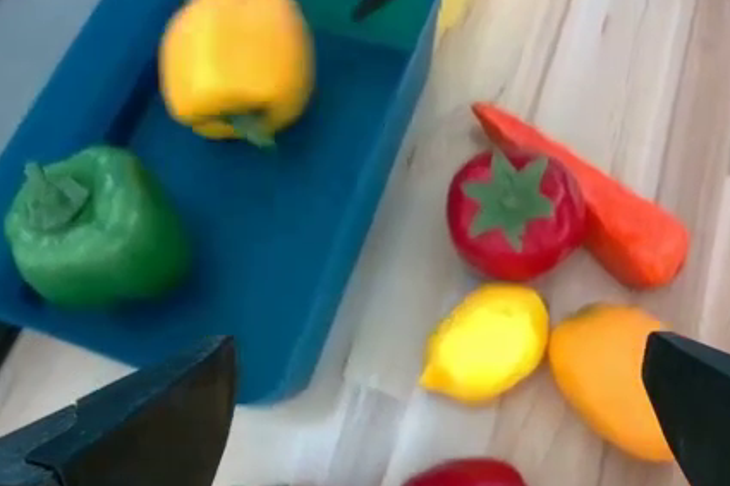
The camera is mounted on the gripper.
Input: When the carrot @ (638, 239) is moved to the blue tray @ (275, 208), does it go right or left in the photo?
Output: Left.
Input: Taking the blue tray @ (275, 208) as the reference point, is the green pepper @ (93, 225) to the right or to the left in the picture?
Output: Left.
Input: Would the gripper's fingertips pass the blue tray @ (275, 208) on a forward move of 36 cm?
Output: Yes.
